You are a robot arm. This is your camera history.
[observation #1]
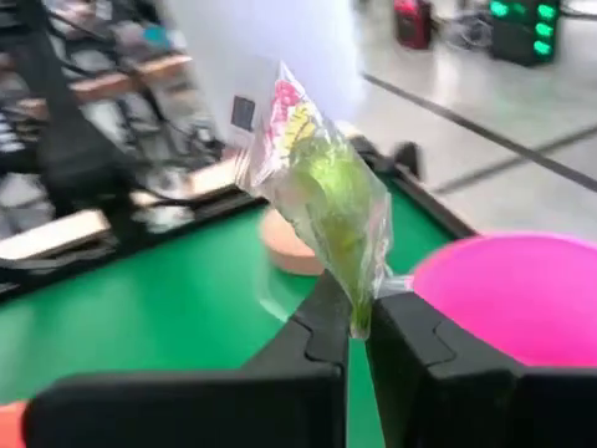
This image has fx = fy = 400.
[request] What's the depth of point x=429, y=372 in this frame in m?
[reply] approximately 0.06 metres
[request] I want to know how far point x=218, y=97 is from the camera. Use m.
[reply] approximately 0.34 metres
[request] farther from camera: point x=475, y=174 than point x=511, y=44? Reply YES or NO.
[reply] NO
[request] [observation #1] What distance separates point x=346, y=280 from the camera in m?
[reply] approximately 0.09 metres
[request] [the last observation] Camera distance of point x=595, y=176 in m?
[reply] approximately 1.74 metres
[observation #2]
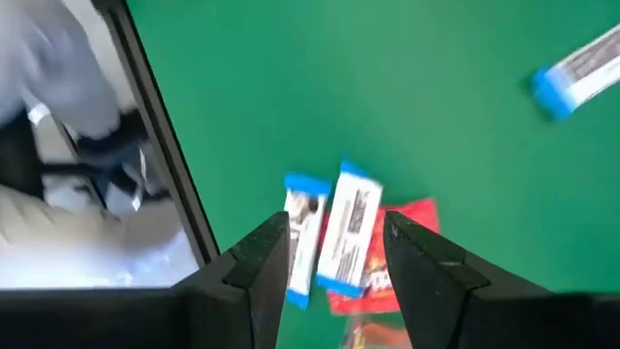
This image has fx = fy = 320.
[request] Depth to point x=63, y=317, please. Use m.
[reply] approximately 0.03 metres
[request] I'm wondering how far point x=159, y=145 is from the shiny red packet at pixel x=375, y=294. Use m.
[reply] approximately 0.20 metres
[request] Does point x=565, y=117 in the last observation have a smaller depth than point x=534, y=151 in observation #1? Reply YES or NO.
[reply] YES
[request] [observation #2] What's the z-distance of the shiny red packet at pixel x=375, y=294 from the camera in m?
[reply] approximately 0.22 metres
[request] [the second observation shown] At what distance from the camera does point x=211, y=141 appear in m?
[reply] approximately 0.24 metres
